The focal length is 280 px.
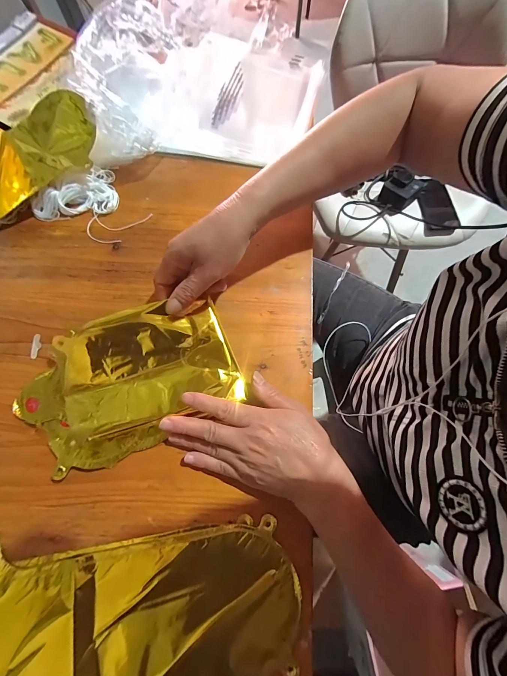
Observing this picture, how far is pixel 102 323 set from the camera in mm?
295

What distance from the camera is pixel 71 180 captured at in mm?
365

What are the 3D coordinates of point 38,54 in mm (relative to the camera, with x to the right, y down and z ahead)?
(-323, -425, 426)

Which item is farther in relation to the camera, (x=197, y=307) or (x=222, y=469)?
(x=197, y=307)

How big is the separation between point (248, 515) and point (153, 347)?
19.5 centimetres

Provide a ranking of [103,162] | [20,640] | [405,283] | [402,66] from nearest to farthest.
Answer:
[20,640]
[103,162]
[402,66]
[405,283]

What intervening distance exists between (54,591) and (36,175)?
0.455 meters

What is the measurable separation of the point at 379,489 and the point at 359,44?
37.18 inches

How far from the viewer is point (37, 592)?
253 mm

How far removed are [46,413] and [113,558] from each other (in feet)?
0.508

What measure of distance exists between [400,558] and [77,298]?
1.418ft

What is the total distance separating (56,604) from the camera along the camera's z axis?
24.9 cm

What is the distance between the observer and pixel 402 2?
25.03 inches

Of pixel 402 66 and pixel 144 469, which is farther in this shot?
pixel 402 66

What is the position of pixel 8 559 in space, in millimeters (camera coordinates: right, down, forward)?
(-226, 205, 262)

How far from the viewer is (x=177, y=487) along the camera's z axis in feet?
0.931

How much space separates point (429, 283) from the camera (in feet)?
3.644

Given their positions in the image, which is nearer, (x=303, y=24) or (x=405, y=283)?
(x=405, y=283)

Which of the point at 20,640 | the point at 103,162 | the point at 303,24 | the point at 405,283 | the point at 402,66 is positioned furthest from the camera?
the point at 303,24

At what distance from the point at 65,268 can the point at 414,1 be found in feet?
3.094

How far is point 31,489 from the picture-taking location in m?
0.279

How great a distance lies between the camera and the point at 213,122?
0.413m

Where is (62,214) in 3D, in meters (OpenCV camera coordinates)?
(-0.250, -0.162, 0.370)
